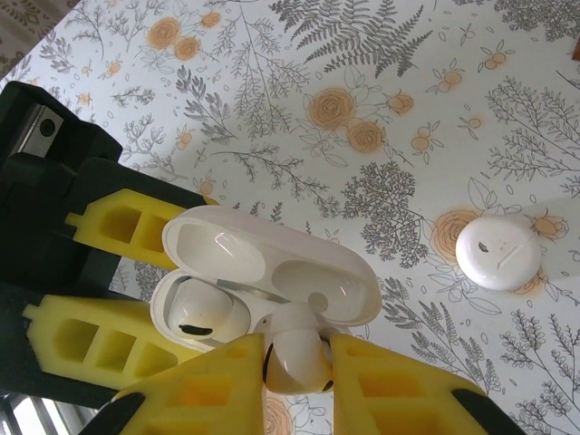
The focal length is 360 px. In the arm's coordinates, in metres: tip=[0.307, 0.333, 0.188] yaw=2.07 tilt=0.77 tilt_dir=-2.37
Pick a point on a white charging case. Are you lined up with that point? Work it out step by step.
White charging case: at (273, 273)
Going straight down, the gripper lands at: (297, 352)
Offset right in the image ≈ -0.004 m
Offset up in the image ≈ 0.019 m
Image right, in the arm's axes = (cos(yaw), sin(yaw)) = (cos(2.07), sin(2.07)) = (-0.479, 0.878)
Image up, in the arm's axes = (-sin(yaw), cos(yaw)) = (-0.878, -0.479)
Move = offset right × image right + offset up × image up = -0.004 × (-0.479, 0.878) + 0.019 × (-0.878, -0.479) = (-0.015, -0.013) m
Goal = tip + move = (0.307, 0.333) + (-0.015, -0.013) = (0.292, 0.320) m
Distance to move = √((-0.015)² + (-0.013)²) = 0.01985 m
Lined up (within 0.02 m)? 0.01985 < 0.02, so yes
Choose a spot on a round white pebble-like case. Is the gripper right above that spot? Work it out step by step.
Round white pebble-like case: at (497, 251)
Going straight down, the gripper lands at: (297, 352)
Offset right in the image ≈ 0.094 m
Offset up in the image ≈ 0.049 m
Image right, in the arm's axes = (cos(yaw), sin(yaw)) = (cos(2.07), sin(2.07)) = (-0.479, 0.878)
Image up, in the arm's axes = (-sin(yaw), cos(yaw)) = (-0.878, -0.479)
Move = offset right × image right + offset up × image up = 0.094 × (-0.479, 0.878) + 0.049 × (-0.878, -0.479) = (-0.088, 0.059) m
Goal = tip + move = (0.307, 0.333) + (-0.088, 0.059) = (0.219, 0.392) m
Distance to move = √((-0.088)² + 0.059²) = 0.106 m
Lined up (within 0.02 m)? 0.106 ≥ 0.02, so no
